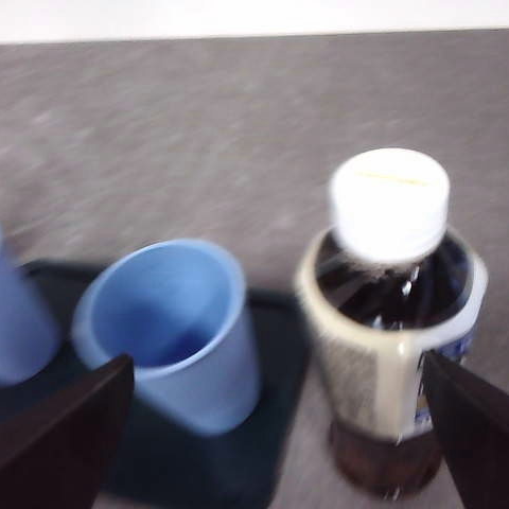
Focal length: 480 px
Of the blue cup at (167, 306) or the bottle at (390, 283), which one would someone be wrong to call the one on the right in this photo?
the blue cup
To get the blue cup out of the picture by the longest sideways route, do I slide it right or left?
right
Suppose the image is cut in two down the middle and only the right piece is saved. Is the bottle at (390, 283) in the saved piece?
yes
